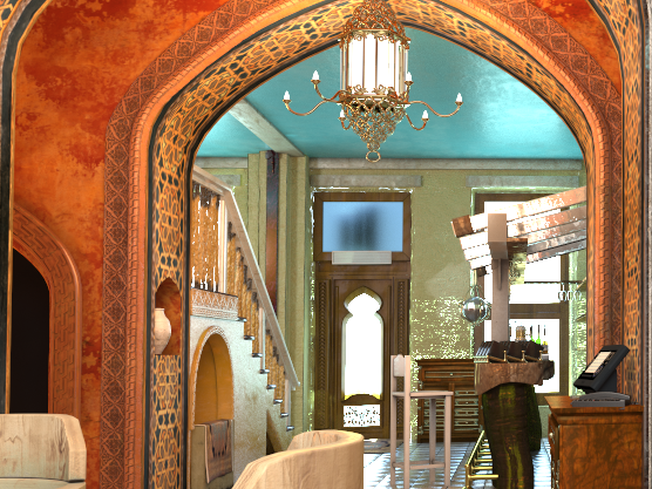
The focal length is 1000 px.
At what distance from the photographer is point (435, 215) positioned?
16.1 metres

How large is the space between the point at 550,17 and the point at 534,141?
21.0 ft

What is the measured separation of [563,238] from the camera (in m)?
12.7

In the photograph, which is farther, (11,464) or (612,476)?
(612,476)

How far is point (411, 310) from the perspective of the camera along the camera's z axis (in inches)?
633

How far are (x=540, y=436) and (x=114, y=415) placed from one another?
6.57 m

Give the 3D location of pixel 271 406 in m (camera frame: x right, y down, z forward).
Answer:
(-0.60, 1.96, 12.63)

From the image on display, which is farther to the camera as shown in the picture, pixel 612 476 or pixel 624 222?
pixel 624 222

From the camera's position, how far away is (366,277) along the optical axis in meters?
16.4

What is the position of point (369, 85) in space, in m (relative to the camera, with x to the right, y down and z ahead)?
(0.30, -1.12, 7.34)

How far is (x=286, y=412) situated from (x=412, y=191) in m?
4.31

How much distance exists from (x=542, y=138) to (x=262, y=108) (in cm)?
389

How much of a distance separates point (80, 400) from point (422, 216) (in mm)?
8397

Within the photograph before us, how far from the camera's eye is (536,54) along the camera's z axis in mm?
8227

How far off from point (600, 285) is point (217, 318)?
4.16 metres

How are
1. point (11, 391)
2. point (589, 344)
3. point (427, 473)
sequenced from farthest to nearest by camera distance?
point (427, 473) > point (11, 391) > point (589, 344)

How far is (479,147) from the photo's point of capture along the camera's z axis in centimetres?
1514

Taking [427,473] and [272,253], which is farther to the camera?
[272,253]

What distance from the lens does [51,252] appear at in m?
8.76

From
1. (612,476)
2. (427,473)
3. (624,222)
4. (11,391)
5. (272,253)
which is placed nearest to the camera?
(612,476)

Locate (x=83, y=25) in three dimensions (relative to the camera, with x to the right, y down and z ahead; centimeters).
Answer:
(-183, -170, 893)

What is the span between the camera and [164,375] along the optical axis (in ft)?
29.7

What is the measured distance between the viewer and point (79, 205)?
8795mm
